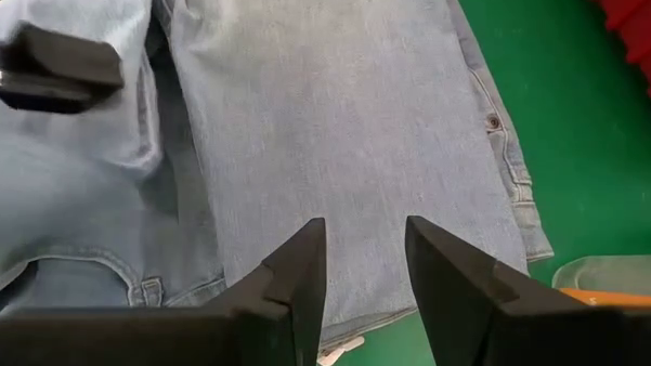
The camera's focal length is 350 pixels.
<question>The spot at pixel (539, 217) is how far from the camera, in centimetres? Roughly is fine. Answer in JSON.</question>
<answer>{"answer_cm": 27}</answer>
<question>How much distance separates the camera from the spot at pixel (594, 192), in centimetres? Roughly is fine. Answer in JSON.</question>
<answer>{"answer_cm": 27}</answer>
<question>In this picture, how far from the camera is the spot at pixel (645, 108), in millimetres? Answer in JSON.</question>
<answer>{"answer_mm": 283}</answer>
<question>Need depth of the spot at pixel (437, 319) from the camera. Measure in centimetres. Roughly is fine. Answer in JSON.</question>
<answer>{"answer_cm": 8}</answer>
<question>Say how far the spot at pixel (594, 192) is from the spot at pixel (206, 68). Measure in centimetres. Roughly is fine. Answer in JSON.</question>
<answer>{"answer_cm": 32}</answer>
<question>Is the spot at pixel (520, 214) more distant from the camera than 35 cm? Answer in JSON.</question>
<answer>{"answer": false}</answer>
